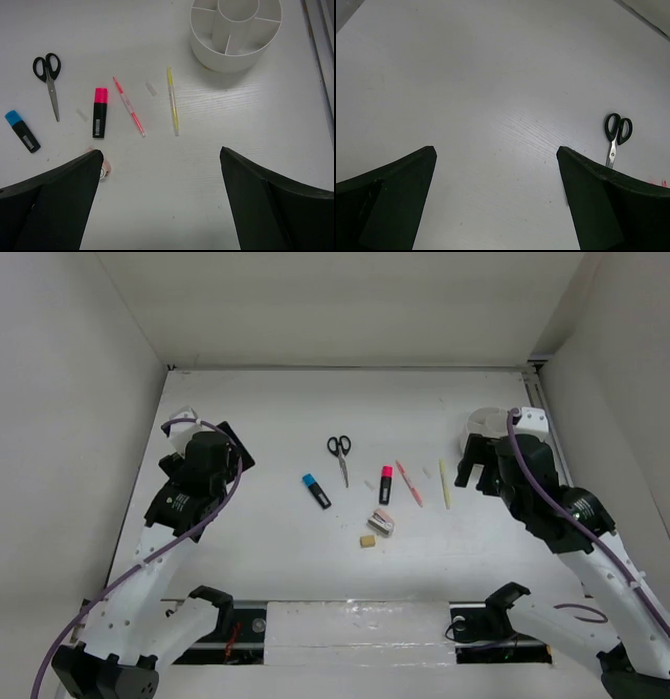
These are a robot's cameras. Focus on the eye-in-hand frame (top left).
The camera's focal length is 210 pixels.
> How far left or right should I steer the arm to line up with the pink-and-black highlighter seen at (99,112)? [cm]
13.4 centimeters left, more or less.
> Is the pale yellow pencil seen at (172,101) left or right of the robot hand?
Pretty sure it's right.
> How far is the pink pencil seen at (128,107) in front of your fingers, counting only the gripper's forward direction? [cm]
22.4 centimeters or so.
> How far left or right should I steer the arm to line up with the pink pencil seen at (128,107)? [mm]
Just about 74 millimeters left.
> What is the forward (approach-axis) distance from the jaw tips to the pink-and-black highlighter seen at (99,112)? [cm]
Looks like 21.3 centimeters.
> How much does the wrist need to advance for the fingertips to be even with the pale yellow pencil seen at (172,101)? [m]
Close to 0.229 meters.
